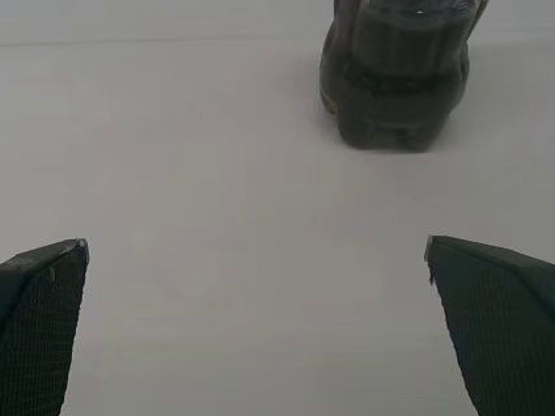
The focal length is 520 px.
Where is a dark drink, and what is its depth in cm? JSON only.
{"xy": [394, 73], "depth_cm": 20.0}
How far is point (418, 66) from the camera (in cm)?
19.6
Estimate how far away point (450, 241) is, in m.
0.098
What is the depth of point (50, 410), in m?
0.080
